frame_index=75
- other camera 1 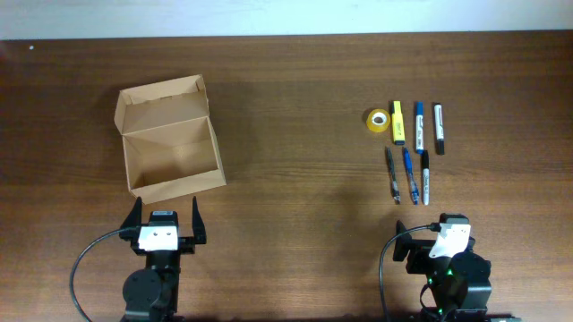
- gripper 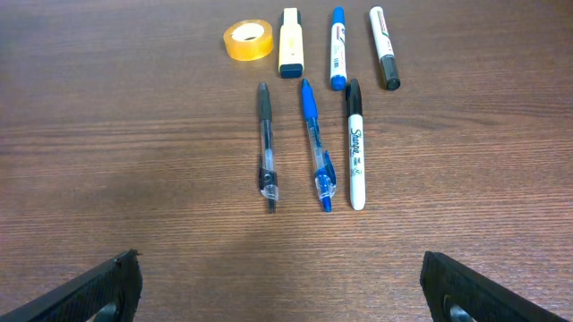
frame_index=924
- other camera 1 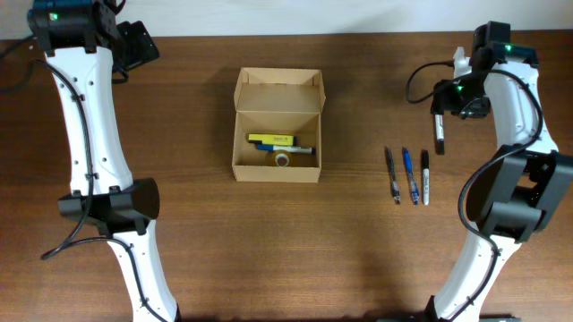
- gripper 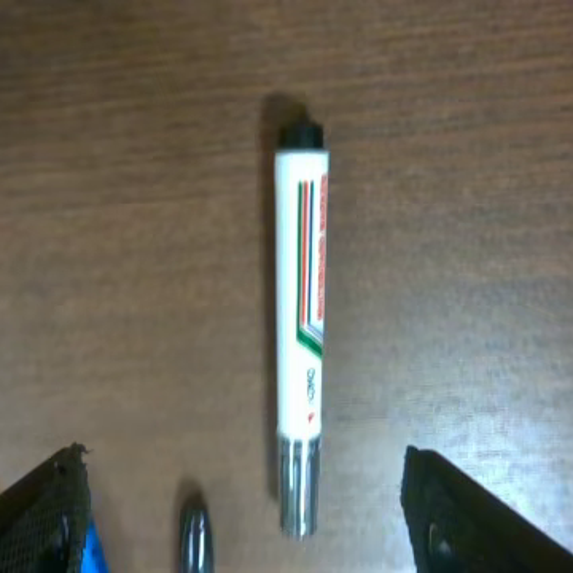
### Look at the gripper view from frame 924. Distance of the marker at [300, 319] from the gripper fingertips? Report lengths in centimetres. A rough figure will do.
7 cm

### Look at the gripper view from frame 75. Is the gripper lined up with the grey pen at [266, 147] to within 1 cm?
nope

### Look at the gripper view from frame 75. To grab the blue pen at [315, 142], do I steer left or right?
right

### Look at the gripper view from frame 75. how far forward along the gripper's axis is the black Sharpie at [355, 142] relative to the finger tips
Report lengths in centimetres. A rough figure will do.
15 cm

